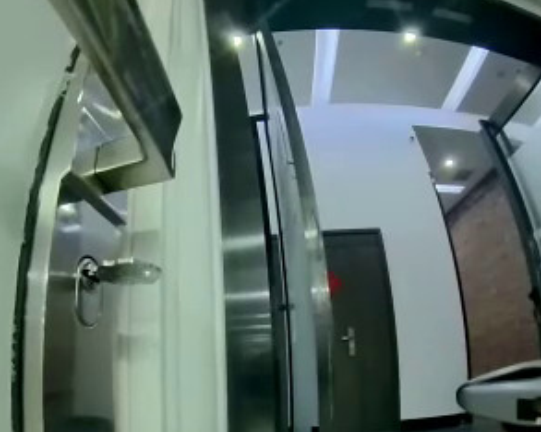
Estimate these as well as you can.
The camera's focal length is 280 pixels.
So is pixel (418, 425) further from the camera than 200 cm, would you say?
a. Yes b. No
a. Yes
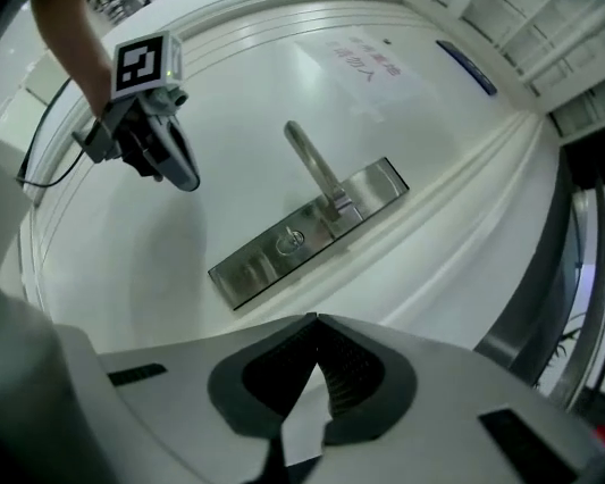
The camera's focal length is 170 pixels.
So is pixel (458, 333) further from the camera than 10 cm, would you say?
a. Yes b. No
a. Yes
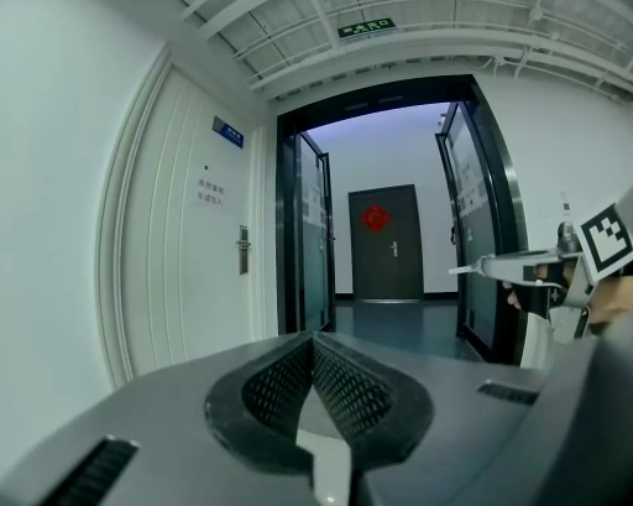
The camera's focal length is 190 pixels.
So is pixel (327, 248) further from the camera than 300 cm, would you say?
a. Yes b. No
b. No
